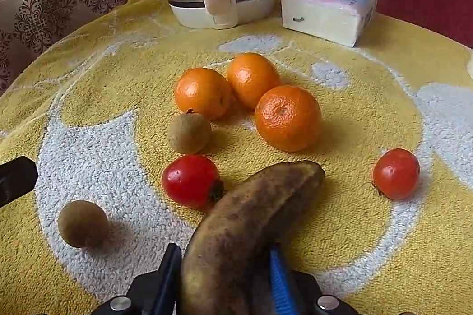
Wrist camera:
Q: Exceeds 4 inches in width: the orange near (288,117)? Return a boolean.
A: False
